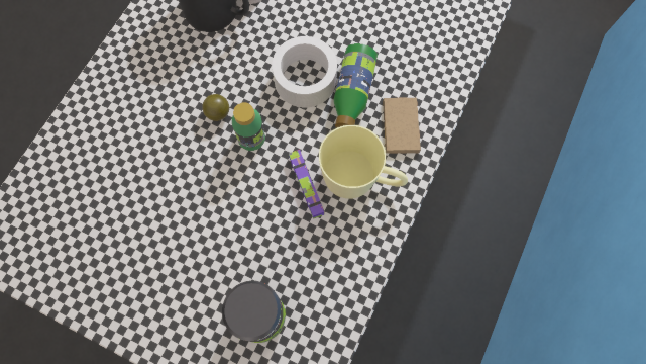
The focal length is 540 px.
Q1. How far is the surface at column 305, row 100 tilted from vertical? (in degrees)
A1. ~0 degrees

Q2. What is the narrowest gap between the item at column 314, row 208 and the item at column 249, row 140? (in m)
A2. ~0.05 m

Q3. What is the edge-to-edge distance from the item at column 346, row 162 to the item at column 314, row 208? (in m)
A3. ~0.02 m

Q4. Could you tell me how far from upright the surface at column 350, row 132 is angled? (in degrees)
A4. ~4 degrees

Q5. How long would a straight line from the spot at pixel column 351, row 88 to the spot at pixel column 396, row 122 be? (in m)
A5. ~0.09 m

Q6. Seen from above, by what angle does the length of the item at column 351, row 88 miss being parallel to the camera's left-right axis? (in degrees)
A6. ~77 degrees

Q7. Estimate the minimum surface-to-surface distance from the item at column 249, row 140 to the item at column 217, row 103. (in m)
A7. ~0.03 m

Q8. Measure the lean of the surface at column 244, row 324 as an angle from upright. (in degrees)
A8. ~90 degrees

